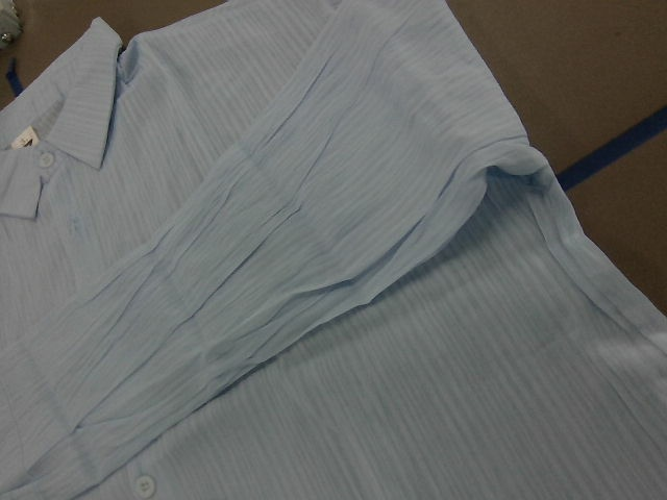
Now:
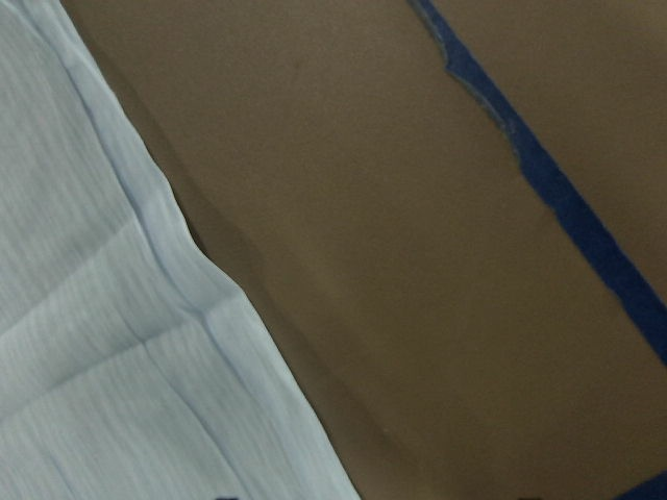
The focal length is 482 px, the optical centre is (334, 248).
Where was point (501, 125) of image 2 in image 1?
out of view
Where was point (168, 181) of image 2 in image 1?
out of view
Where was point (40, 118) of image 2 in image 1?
out of view
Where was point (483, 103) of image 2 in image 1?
out of view
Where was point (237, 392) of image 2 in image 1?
out of view
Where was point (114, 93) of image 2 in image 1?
out of view
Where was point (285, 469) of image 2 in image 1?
out of view
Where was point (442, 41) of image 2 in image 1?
out of view
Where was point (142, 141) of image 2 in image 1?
out of view
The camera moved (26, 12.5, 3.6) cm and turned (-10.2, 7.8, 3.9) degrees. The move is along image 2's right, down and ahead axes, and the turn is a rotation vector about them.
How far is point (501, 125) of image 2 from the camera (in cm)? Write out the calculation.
Same point in image 1: out of view, so can't triangulate
Estimated depth ≈ 15.4 cm
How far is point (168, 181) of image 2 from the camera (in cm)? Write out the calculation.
Same point in image 1: out of view, so can't triangulate
Estimated depth ≈ 17.9 cm
